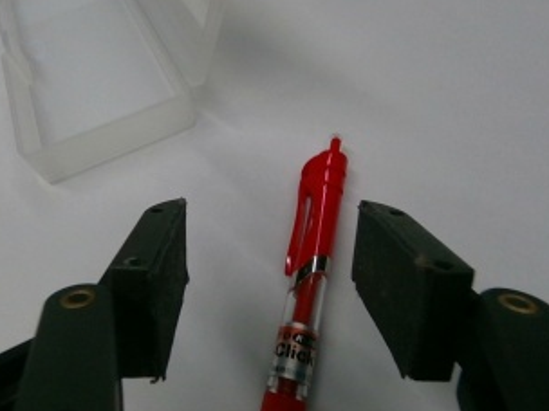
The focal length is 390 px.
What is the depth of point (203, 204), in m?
0.152
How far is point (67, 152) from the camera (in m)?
0.156
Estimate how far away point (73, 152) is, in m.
0.157
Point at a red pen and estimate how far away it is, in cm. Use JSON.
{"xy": [311, 282], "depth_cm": 12.3}
